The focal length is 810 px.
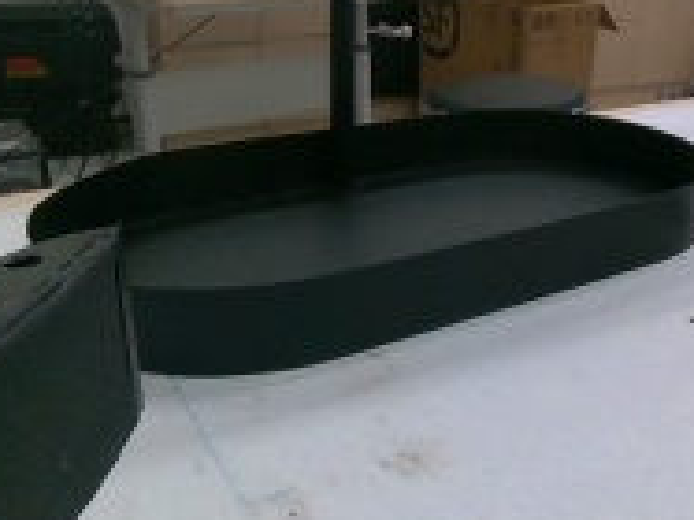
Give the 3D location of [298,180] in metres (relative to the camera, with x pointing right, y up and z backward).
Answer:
(-0.023, 0.040, -0.400)

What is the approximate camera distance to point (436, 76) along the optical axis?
2.66 meters

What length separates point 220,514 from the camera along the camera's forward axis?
0.20 m

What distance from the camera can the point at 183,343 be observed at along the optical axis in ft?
0.83

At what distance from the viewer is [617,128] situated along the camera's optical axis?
41.8cm

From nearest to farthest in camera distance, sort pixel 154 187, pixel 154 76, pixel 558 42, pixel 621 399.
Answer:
pixel 621 399
pixel 154 187
pixel 154 76
pixel 558 42

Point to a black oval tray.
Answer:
(395,239)

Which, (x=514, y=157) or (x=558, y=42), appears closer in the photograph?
(x=514, y=157)

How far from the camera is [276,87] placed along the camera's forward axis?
2.05m

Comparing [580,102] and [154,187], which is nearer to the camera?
[154,187]

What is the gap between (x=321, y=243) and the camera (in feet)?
1.15

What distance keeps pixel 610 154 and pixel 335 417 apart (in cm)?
26.2

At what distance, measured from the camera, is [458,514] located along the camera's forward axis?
195mm

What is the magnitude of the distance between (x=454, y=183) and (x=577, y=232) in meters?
0.13

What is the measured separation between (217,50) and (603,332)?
1.80 metres

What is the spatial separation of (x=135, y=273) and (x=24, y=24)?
2490mm

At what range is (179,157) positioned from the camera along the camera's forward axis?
0.37 metres

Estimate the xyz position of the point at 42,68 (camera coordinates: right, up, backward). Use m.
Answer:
(-0.942, 0.602, -2.608)
